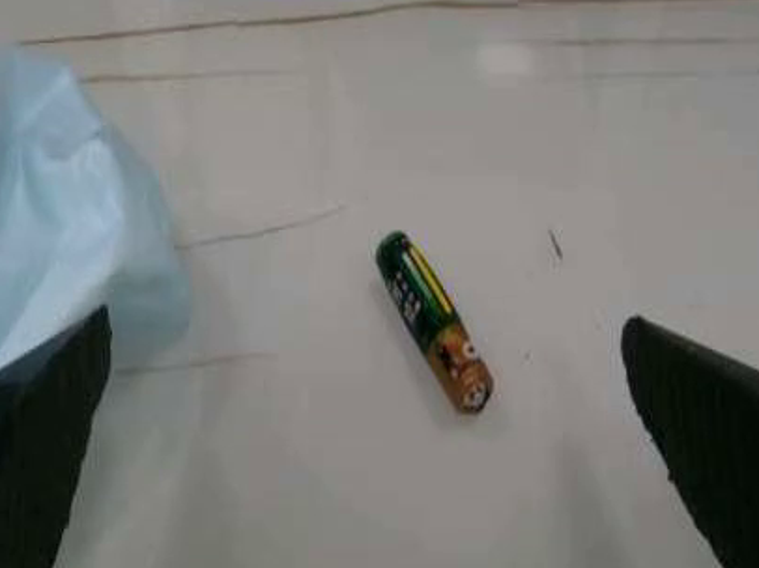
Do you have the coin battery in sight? no
